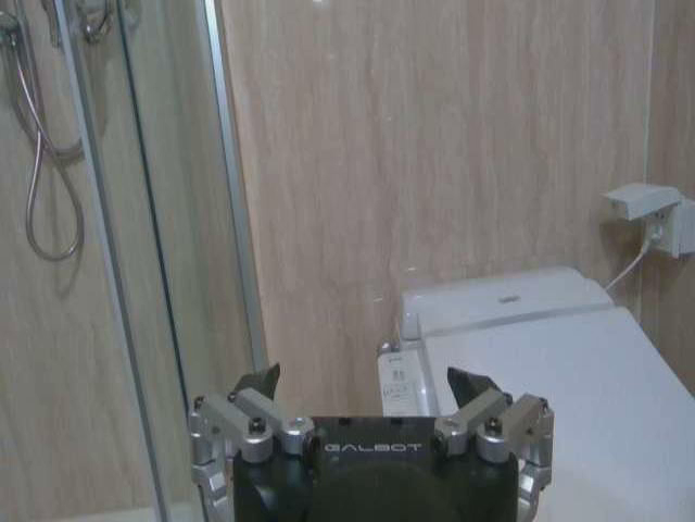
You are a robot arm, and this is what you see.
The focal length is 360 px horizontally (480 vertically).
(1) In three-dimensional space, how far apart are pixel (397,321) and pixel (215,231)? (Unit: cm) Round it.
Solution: Around 46cm.
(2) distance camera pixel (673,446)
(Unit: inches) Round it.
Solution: Close to 19in.
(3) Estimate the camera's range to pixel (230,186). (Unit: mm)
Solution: Roughly 894mm.
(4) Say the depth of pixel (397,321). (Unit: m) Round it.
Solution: 0.85m, roughly.
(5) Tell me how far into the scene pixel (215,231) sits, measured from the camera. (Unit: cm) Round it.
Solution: Roughly 84cm.
